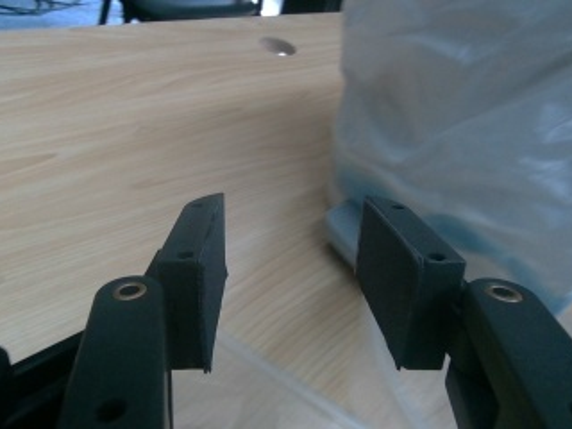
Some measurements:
Find the crinkled plastic bag and give the pixel.
(494, 134)
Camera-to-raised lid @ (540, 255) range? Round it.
not in this picture
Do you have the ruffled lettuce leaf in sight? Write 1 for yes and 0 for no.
0
